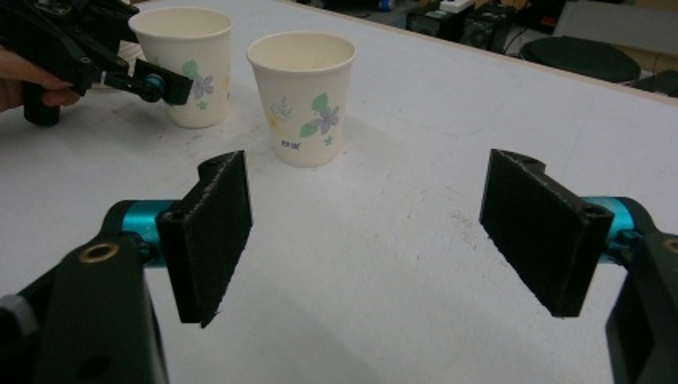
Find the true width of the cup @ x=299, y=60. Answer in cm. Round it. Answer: Around 6 centimetres.
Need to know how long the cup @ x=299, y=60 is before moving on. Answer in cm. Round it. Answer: Around 10 centimetres.
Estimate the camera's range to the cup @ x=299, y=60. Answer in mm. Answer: Around 261 millimetres.
